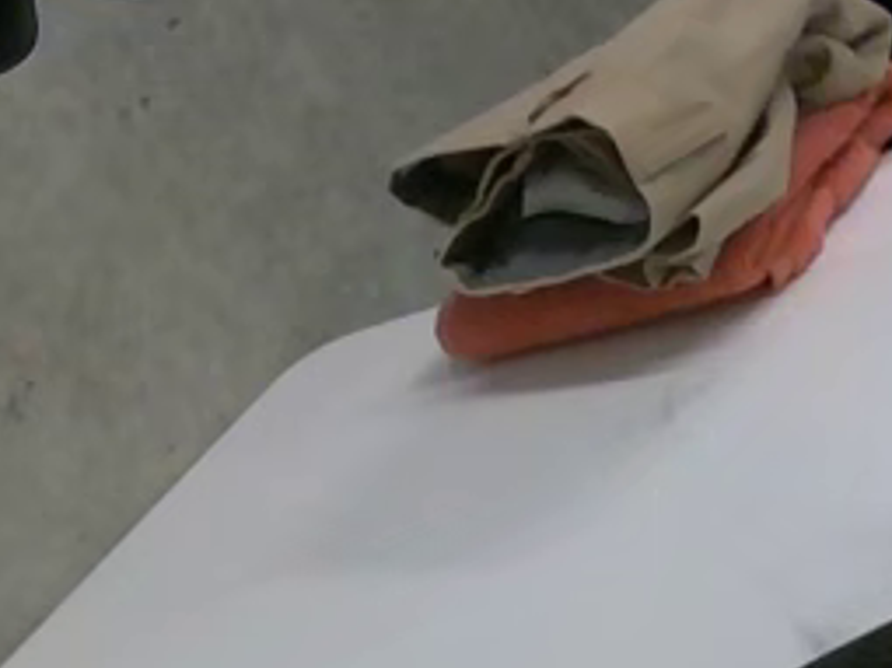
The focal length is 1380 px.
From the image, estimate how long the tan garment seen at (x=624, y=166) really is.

It measures roughly 24.4 cm.

